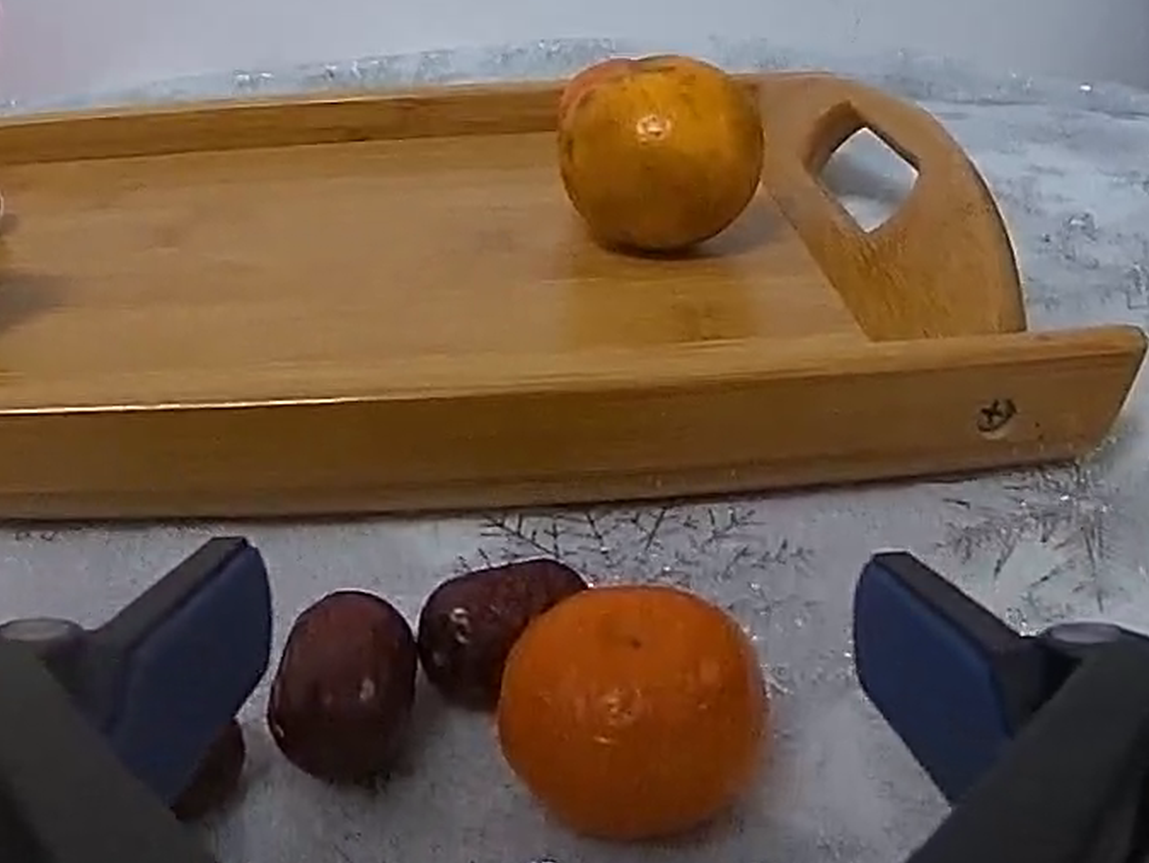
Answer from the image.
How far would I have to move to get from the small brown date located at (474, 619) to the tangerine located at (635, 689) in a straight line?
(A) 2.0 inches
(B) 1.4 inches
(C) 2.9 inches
B
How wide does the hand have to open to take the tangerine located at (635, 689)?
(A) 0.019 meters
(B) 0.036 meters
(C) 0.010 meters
B
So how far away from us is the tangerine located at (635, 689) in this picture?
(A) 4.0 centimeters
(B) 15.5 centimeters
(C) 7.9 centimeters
B
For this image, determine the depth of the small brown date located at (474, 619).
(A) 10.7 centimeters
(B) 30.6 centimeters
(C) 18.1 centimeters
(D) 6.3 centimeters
C
